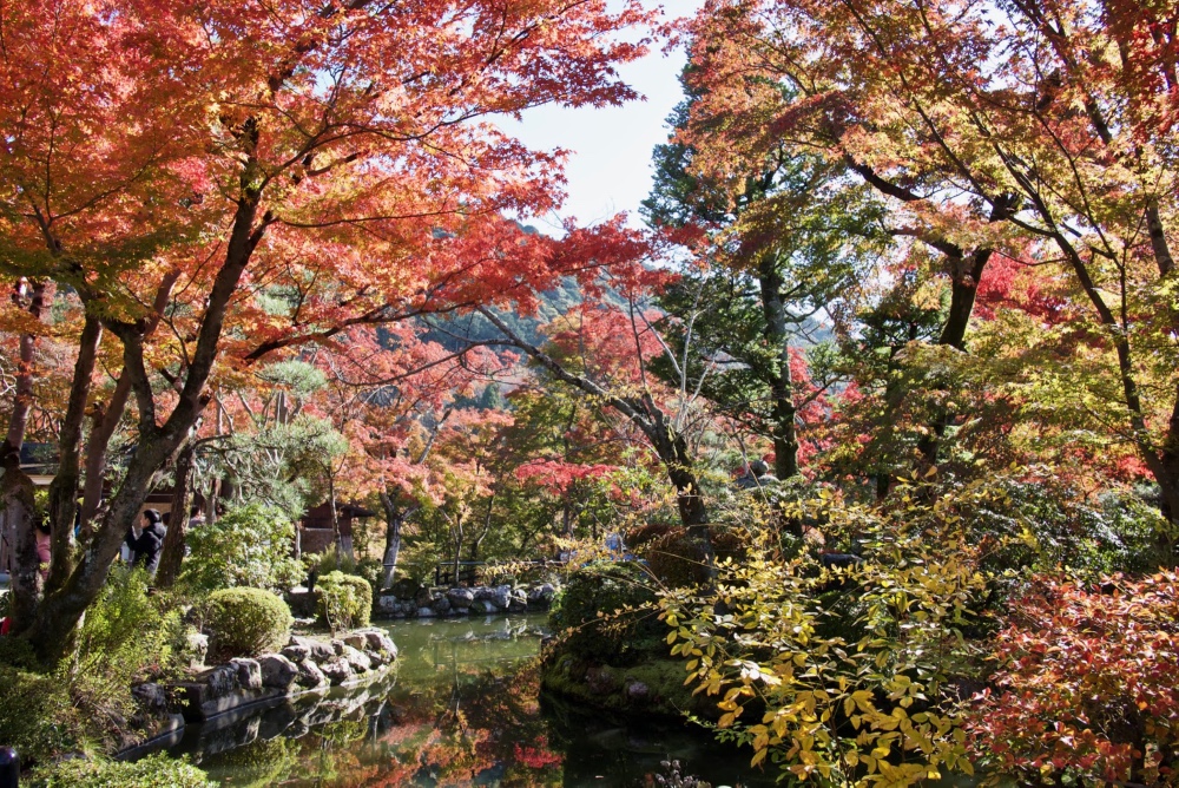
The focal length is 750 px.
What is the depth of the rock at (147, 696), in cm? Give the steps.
Opposite edges: (131, 694), (166, 694)
True span ≈ 30.7 cm
Span in the image = 166 − 131 = 35 px
Distance = focal length × true span / span in the image = 750 × 30.7 / 35 = 657.9 cm
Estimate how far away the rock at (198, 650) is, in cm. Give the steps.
Opposite edges: (195, 630), (195, 669)
True span ≈ 41.3 cm
Span in the image = 669 − 630 = 39 px
Distance = focal length × true span / span in the image = 750 × 41.3 / 39 = 794.2 cm
